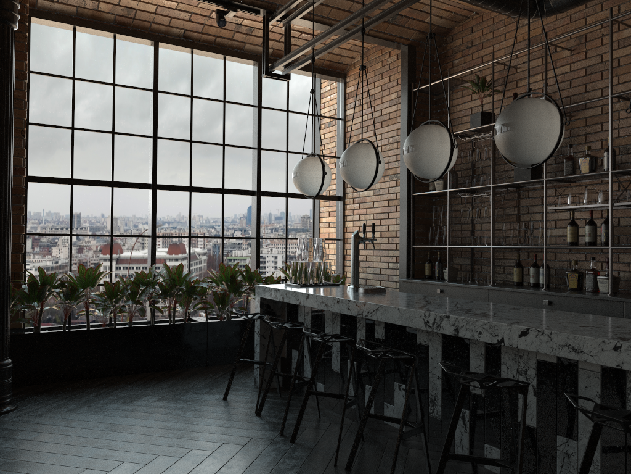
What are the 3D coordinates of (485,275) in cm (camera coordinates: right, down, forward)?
(165, 37, 531)

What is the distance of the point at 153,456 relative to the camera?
10.6 ft

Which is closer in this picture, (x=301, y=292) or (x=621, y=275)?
(x=301, y=292)

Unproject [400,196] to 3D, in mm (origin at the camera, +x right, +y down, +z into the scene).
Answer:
(952, -453, 6137)

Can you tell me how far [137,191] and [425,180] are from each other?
10.4ft

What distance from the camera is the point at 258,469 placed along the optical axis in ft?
9.99

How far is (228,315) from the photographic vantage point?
591 centimetres

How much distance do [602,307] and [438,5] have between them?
3.34 metres

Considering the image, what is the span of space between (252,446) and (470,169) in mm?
3762

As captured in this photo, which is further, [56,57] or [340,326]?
[56,57]

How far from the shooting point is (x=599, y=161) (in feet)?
15.0

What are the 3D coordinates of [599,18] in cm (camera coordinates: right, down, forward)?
(238, -183, 459)

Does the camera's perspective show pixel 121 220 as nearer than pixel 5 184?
No

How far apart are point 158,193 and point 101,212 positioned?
62 centimetres

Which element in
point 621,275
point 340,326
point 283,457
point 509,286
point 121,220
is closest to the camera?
point 283,457

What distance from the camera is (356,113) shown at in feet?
22.7

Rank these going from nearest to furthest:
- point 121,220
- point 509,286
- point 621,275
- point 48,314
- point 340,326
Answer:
1. point 340,326
2. point 621,275
3. point 509,286
4. point 48,314
5. point 121,220

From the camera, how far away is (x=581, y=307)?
13.7ft

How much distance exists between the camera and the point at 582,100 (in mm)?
4708

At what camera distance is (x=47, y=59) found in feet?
17.7

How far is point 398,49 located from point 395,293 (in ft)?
10.9

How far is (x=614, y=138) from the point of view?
448cm

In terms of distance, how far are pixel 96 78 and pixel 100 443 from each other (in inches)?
149
